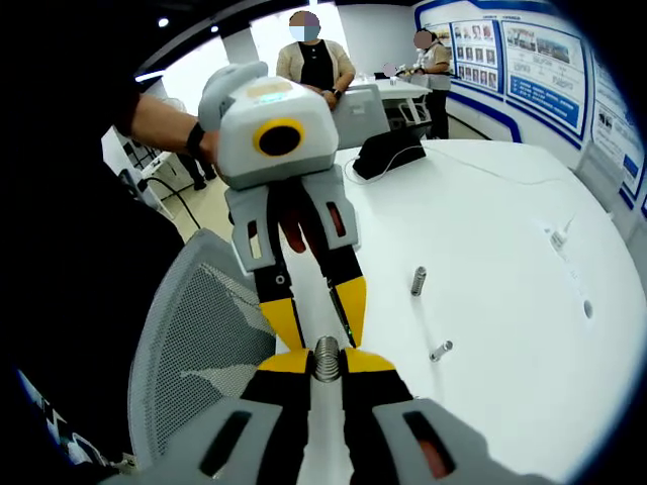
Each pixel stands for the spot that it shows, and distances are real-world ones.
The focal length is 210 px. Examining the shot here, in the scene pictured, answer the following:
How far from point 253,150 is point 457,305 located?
0.31m

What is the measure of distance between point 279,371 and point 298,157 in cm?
11.4

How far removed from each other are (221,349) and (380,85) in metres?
2.51

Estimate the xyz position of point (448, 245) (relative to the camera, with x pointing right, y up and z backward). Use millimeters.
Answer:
(214, 9, -335)

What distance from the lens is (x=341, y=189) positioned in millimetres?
147

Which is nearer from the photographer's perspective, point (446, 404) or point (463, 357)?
point (446, 404)

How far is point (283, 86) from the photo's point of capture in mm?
88

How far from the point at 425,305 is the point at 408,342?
0.06 metres

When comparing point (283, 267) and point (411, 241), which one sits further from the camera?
point (411, 241)

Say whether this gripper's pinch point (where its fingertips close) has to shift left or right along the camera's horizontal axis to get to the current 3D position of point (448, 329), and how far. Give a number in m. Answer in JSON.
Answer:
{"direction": "right", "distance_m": 0.163}

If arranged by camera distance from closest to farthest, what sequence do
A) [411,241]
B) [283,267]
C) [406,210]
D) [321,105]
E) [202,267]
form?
[321,105]
[283,267]
[202,267]
[411,241]
[406,210]

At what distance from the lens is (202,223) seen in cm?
203.2

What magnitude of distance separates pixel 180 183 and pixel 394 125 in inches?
134.15

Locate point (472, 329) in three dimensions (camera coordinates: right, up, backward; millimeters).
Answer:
(204, -112, -234)

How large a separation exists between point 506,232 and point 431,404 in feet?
1.41

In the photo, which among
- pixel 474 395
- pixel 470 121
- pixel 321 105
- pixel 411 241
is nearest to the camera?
pixel 321 105

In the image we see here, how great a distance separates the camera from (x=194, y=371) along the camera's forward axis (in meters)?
0.21

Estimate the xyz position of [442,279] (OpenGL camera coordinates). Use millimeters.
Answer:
(179, -46, -297)

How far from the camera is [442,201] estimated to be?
0.41 meters

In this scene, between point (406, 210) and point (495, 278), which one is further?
point (406, 210)

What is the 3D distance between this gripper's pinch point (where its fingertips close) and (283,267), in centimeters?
6.1

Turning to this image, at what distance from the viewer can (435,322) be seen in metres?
0.26

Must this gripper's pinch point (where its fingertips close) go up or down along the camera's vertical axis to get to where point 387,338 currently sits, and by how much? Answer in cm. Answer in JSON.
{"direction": "down", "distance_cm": 5.8}

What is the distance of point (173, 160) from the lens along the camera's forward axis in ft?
8.41

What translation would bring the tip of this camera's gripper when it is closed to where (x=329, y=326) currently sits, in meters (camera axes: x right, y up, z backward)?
(-0.002, -0.048, -0.166)

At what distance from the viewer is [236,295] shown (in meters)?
0.31

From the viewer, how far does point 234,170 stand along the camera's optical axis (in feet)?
0.37
